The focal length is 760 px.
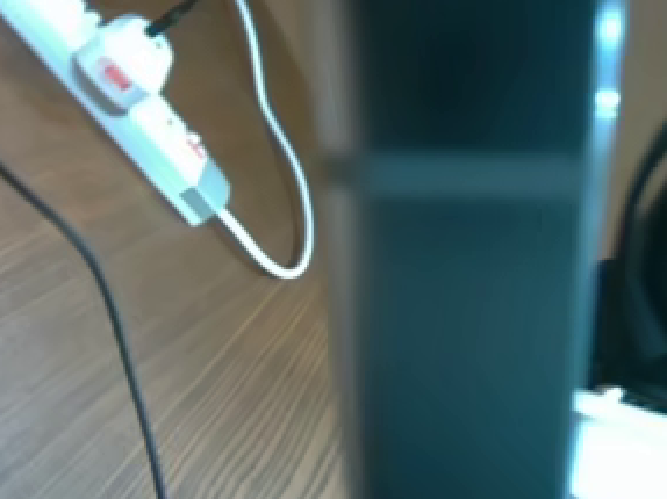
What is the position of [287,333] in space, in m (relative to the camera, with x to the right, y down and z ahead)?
(-0.036, 0.070, 0.645)

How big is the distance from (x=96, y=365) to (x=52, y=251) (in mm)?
69

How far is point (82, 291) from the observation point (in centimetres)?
46.3

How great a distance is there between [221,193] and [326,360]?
0.179m

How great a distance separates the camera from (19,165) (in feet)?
1.529

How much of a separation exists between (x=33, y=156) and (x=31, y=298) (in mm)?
96

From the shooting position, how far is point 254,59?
839mm

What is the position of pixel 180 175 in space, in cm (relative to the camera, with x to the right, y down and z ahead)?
(-10.5, -5.3, 56.4)

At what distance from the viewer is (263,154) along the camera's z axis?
0.757 metres

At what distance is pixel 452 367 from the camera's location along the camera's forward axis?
5.1cm

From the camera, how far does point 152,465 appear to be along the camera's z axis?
446 millimetres

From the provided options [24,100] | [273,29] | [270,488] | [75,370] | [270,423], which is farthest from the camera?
[273,29]

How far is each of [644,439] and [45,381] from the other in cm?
35.4

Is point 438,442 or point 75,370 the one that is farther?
point 75,370

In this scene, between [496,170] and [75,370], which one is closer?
[496,170]

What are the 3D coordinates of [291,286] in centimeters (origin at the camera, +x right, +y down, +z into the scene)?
(-3.4, 3.3, 68.4)

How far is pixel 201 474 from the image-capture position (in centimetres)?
47.7

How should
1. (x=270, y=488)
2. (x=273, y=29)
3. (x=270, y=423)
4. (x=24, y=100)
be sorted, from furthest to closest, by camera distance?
(x=273, y=29), (x=270, y=423), (x=270, y=488), (x=24, y=100)

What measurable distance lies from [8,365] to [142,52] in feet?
0.730

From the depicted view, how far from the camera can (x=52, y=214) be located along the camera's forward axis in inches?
18.55

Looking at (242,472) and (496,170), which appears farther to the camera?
(242,472)

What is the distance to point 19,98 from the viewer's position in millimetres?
492
